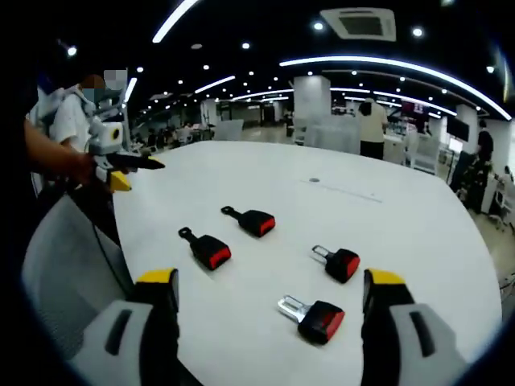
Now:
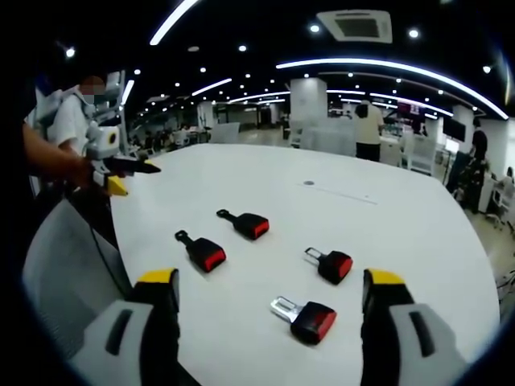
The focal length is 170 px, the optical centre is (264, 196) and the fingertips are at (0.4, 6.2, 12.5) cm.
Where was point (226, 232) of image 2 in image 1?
[231, 229]
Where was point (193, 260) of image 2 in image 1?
[197, 257]
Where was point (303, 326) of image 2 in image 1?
[311, 326]
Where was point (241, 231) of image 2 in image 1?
[247, 228]
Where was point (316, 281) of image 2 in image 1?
[324, 279]
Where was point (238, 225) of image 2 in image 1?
[243, 222]
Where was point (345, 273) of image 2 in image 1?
[353, 271]
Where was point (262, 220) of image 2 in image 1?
[268, 217]
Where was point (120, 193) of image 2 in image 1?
[123, 188]
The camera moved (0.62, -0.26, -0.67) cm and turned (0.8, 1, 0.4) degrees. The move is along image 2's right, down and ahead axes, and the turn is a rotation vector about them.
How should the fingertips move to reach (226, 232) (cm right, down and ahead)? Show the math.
In image 1: (231, 229)
Lens distortion: small
With the camera's turn undone = (231, 229) rotated by (-0.8, -1, -0.4) degrees = (228, 232)
Disparity in x = 228 - 226 = 2 px, too small to triangulate
Depth by eye ≈ 37.3 cm
Right of the camera ≈ -8.5 cm
Down from the camera ≈ 8.1 cm
Offset = (right, down, depth) - fingertips = (-8.5, 8.1, 37.3) - (0.4, 6.2, 12.5) = (-8.9, 1.9, 24.8) cm
Is that point where the fingertips would close? no
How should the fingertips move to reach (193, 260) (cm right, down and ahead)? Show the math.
In image 1: (197, 257)
Lens distortion: too large to triangulate
Depth by eye ≈ 27.5 cm
Right of the camera ≈ -12.9 cm
Down from the camera ≈ 11.6 cm
Offset = (right, down, depth) - fingertips = (-12.9, 11.6, 27.5) - (0.4, 6.2, 12.5) = (-13.3, 5.4, 15.0) cm
Is that point where the fingertips would close? no
